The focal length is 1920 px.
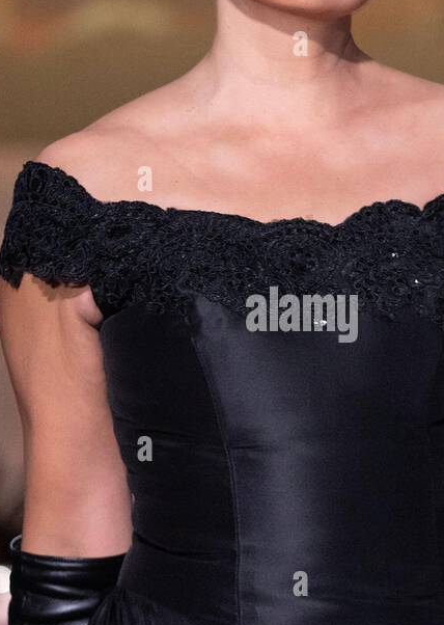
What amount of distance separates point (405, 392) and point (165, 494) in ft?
0.73

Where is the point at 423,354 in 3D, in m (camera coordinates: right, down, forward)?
(0.17, 0.03, 1.59)

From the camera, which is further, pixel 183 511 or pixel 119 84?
pixel 119 84

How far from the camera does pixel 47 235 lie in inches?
65.9

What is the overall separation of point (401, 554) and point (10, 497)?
9.29 feet

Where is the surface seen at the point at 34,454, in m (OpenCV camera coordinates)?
(-0.17, 0.13, 1.73)

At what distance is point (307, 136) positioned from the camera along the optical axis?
1.68 meters

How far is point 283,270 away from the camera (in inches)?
61.7

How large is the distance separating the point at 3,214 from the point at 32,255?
289 centimetres

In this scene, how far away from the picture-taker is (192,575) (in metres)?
1.61

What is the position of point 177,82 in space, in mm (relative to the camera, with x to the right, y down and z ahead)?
(-40, -210, 1768)

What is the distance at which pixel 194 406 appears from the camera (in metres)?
1.61

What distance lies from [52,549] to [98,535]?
0.04 metres

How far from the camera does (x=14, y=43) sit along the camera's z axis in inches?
181

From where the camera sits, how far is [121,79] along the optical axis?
458 centimetres

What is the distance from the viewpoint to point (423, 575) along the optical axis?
1591 millimetres

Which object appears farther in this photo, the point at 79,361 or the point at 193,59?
the point at 193,59

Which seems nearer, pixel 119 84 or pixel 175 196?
pixel 175 196

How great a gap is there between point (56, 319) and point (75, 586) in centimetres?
24

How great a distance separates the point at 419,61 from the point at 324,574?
10.8 feet

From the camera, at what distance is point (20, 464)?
435cm
